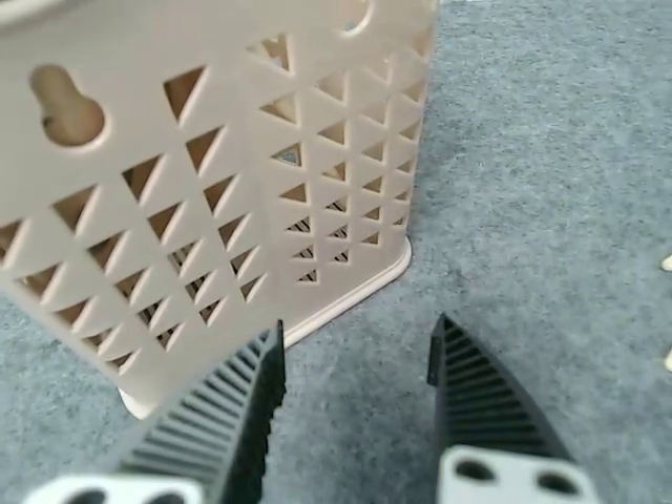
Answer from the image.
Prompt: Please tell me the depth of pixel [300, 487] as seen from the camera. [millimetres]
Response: 162 millimetres from the camera.

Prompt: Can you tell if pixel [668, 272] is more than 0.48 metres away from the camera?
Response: no

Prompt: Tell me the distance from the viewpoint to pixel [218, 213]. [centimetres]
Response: 12.4 centimetres, roughly.

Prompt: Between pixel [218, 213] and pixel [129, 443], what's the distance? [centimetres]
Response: Estimated: 5.9 centimetres.

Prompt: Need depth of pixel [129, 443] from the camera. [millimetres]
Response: Maybe 85 millimetres.

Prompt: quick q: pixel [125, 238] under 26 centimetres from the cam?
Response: yes

